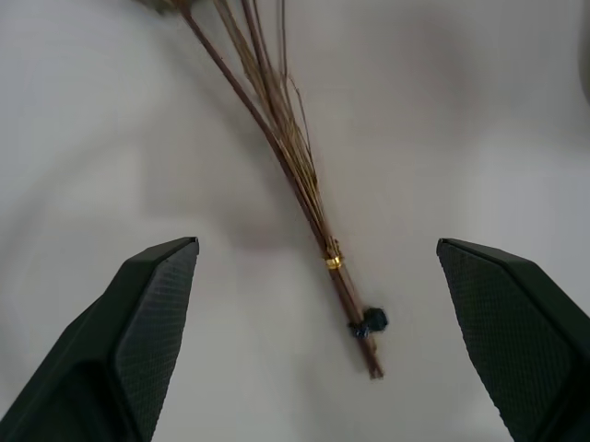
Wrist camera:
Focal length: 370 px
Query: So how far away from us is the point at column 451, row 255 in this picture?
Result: 3.9 in.
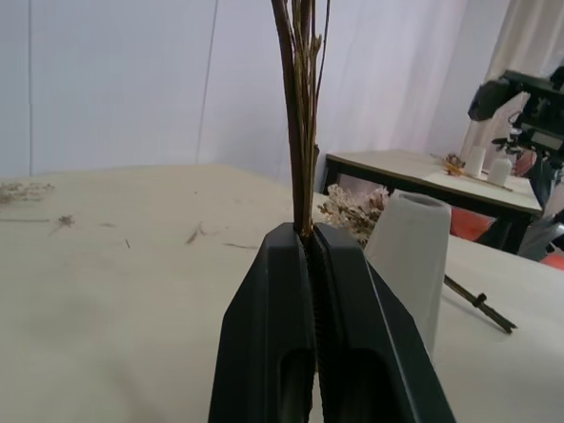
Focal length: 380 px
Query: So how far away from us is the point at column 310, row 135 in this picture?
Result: 3.5 in.
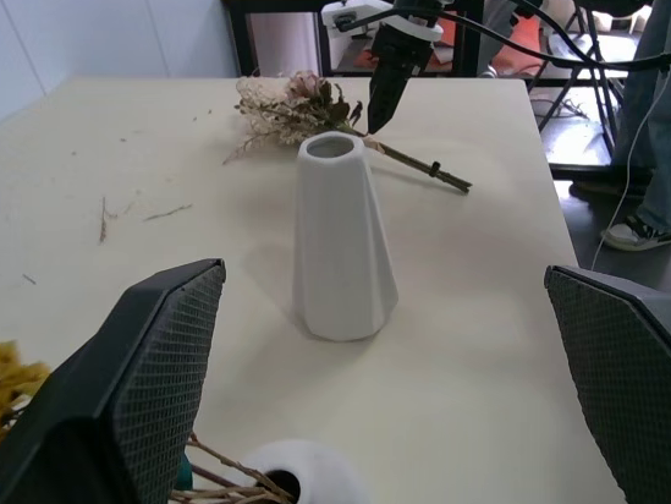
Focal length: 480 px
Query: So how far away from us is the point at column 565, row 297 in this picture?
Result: 3.8 in.
